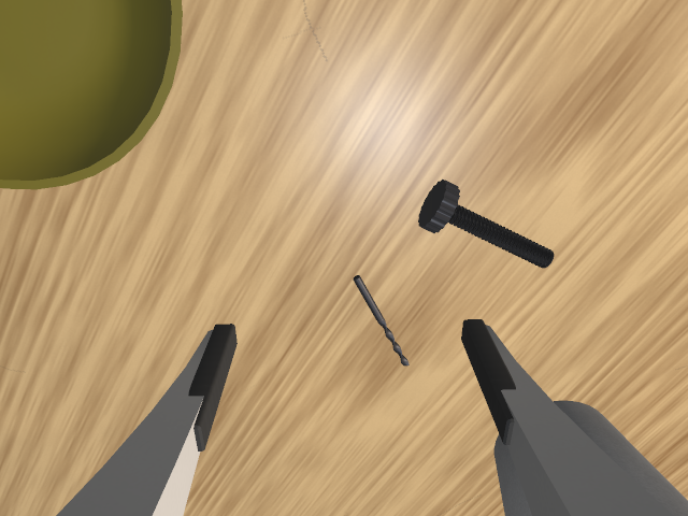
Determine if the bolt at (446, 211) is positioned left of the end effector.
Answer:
No
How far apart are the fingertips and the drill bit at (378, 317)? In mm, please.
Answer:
68 millimetres
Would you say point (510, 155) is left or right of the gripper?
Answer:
Right
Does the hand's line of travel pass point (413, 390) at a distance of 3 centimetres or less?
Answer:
No
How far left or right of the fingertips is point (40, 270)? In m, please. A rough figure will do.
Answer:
Left: 0.12 metres
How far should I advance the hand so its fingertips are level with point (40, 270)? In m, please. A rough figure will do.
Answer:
0.06 metres
